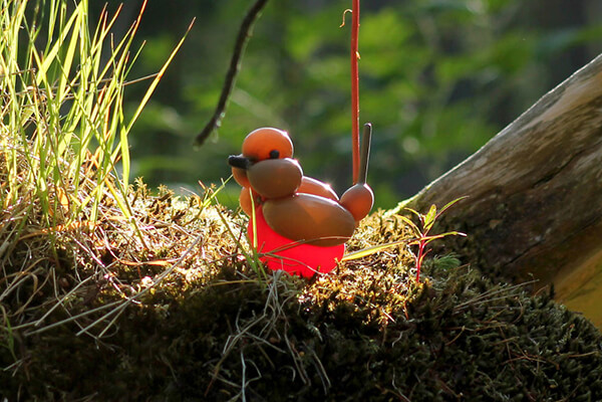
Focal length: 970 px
Query: What distance separates the bird sculpture from the camera? Tell me briefly.
Result: That's 87.1 cm.
Query: Distance from the orange balloon head at x=267, y=145 to the bird sculpture at x=296, y=205? Tell me briefly.
Result: About 6.3 cm.
Query: Distance from the red balloon base at x=292, y=251 to the surface at x=33, y=263? Tell me briefly.
Result: I get 23.2 cm.
Query: In the actual world, the surface at x=124, y=262 is how far from the surface at x=296, y=222? Tell me briefly.
Result: 16.1 cm or so.
Query: What distance separates the orange balloon head from the camera? Tell me briefly.
Result: 88.9 cm or so.
Query: Tell me how far into the scene the red balloon base sits, measured from the camera. Tell me briefly.
Result: Depth: 89.0 cm.
